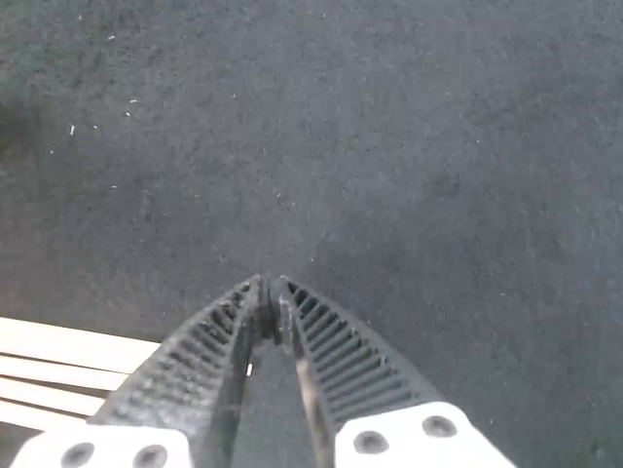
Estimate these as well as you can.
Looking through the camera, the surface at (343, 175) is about 0.17 metres away.
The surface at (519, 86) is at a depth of 0.18 metres.
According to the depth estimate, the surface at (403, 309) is 0.16 metres from the camera.
